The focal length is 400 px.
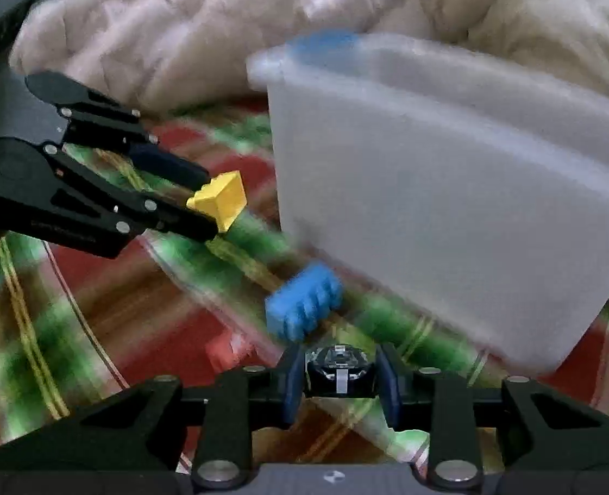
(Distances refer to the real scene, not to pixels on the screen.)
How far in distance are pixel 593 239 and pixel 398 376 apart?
0.12 meters

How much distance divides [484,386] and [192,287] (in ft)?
0.68

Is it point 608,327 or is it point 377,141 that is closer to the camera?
point 377,141

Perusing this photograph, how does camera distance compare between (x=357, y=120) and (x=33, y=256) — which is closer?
(x=357, y=120)

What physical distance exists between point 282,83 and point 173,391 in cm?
19.7

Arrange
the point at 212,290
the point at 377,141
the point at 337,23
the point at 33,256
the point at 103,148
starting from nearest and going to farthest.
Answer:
the point at 377,141 → the point at 103,148 → the point at 212,290 → the point at 33,256 → the point at 337,23

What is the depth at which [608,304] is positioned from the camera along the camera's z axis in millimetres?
253

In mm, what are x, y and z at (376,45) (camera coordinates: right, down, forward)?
(63, -186, 337)

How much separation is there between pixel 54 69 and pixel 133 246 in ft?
1.44

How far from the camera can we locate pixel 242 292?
280 mm

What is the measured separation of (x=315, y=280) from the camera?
253 mm

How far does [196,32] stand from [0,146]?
0.43m

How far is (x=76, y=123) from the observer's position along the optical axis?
0.20 meters

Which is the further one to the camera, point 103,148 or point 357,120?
point 103,148

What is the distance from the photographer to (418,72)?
1.111 ft

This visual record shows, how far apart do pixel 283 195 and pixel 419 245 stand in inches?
4.67

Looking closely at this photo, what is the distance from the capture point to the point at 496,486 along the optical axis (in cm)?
4.9

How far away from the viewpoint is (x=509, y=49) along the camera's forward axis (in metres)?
0.45

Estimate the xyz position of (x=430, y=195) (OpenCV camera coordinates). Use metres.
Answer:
(0.066, -0.028, 0.206)

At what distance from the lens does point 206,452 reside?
6.1cm

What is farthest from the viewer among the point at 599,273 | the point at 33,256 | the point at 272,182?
the point at 272,182

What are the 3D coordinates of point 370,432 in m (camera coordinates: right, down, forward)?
(0.033, 0.097, 0.194)

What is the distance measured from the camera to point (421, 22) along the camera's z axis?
508 millimetres
